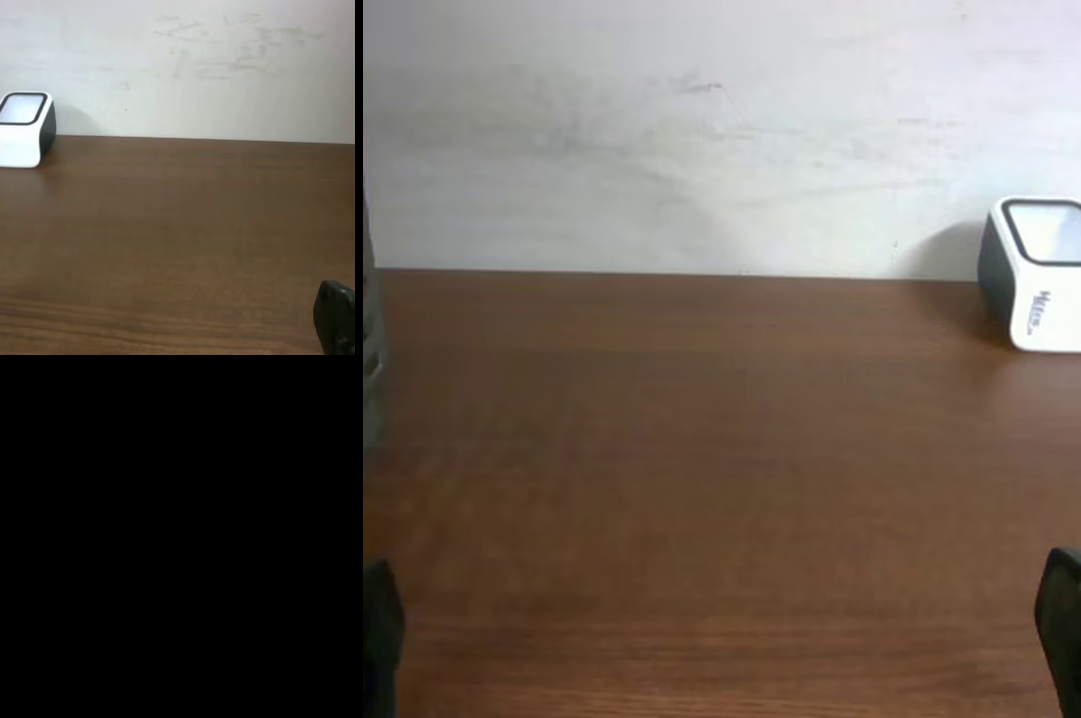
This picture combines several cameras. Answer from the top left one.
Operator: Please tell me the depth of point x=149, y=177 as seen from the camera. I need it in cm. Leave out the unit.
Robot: 49.7
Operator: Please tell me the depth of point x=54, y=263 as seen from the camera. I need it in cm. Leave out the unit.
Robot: 33.4
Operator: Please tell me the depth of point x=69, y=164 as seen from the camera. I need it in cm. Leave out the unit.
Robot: 52.1
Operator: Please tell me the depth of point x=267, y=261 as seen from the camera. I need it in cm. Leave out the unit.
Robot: 35.6
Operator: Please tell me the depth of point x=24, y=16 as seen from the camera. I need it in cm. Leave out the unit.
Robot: 52.7
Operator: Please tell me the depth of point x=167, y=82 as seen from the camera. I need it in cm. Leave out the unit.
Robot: 58.4
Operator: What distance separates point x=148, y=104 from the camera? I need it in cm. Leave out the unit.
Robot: 60.3
